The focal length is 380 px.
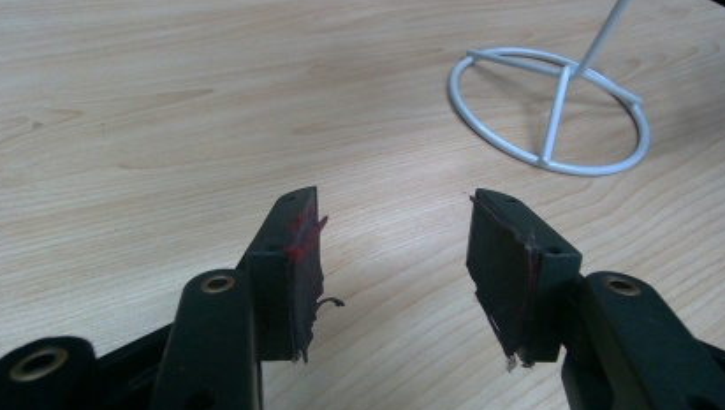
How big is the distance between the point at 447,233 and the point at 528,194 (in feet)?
0.191

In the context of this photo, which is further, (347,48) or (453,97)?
(347,48)

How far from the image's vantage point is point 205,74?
0.811 ft

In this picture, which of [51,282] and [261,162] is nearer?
[51,282]

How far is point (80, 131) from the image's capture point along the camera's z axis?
0.667 ft

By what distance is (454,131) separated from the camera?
0.238m

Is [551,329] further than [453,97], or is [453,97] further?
[453,97]

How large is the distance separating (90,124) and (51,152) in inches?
0.98

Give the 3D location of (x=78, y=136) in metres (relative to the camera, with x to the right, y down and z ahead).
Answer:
(-0.151, -0.036, 0.201)

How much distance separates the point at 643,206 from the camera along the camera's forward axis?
21.5cm

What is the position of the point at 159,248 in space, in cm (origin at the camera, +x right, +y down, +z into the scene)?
(-8.8, 1.9, 16.4)

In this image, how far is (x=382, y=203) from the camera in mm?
194

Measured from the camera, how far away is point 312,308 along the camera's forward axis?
9.2cm

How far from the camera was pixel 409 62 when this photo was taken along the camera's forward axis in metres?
0.285

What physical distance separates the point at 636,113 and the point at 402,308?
0.232 meters

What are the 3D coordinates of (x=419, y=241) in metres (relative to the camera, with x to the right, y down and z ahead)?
(0.027, 0.018, 0.182)

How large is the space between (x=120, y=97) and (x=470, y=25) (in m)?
0.280

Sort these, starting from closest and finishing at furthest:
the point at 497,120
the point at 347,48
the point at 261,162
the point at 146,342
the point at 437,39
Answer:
the point at 146,342
the point at 261,162
the point at 497,120
the point at 347,48
the point at 437,39

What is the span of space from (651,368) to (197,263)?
156mm

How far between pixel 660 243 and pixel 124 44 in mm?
349

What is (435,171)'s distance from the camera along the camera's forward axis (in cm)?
21.4

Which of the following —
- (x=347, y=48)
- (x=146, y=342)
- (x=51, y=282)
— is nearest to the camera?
(x=146, y=342)

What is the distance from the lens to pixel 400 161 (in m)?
0.216
